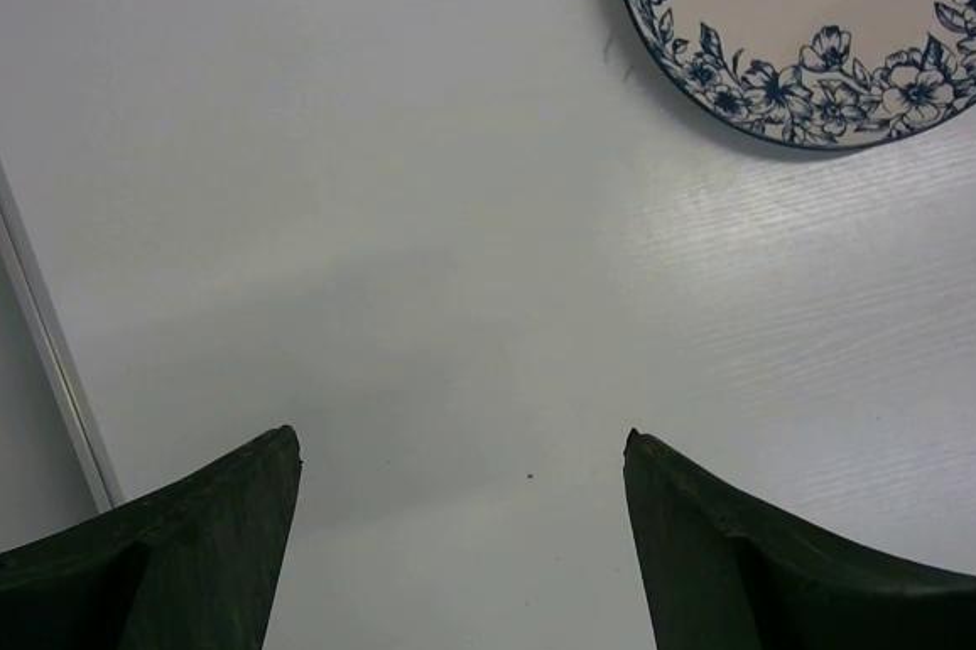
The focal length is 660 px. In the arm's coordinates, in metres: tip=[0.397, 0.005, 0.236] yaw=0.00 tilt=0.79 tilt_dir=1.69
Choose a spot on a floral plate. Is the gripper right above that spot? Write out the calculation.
Floral plate: at (809, 51)
Going straight down, the gripper lands at: (522, 361)
Error right in the image ≈ 0.145 m
Error up in the image ≈ 0.157 m
Image right, in the arm's axes = (cos(yaw), sin(yaw)) = (cos(0.00), sin(0.00)) = (1.000, 0.000)
Image up, in the arm's axes = (-sin(yaw), cos(yaw)) = (0.000, 1.000)
Move = error right × image right + error up × image up = 0.145 × (1.000, 0.000) + 0.157 × (0.000, 1.000) = (0.145, 0.157) m
Goal = tip + move = (0.397, 0.005) + (0.145, 0.157) = (0.542, 0.162) m
Distance to move = √(0.145² + 0.157²) = 0.214 m
Lined up (within 0.02 m)? 0.214 ≥ 0.02, so no
